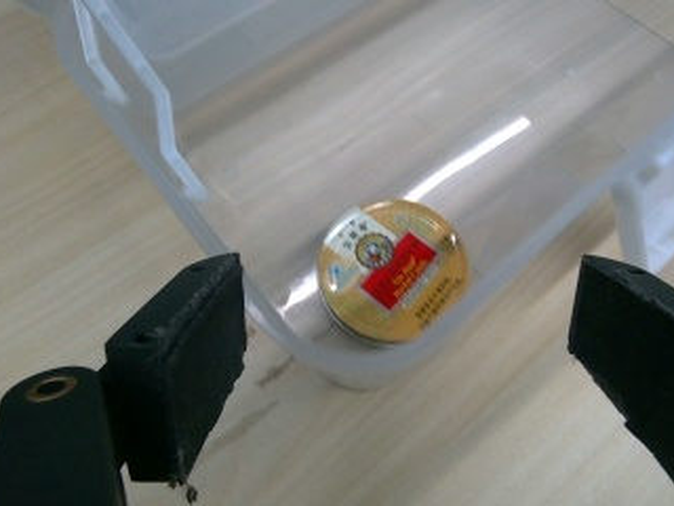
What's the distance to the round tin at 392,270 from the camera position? 21.4cm
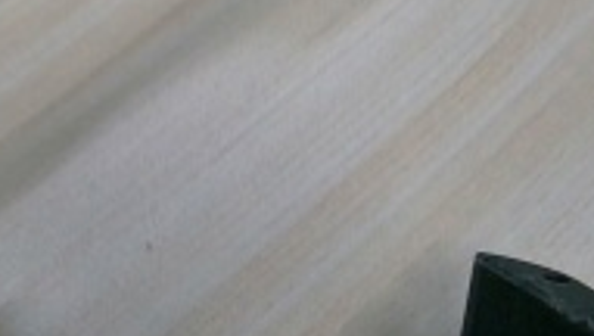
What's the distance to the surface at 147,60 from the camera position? 13.0cm
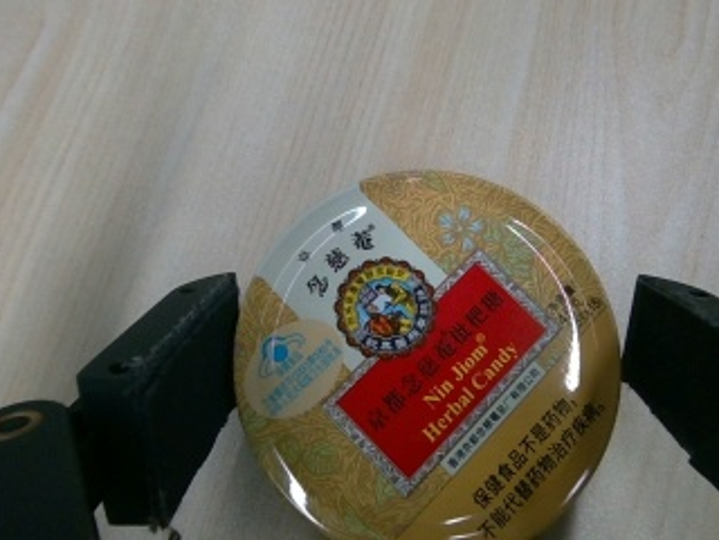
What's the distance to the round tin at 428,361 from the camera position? 8.7cm
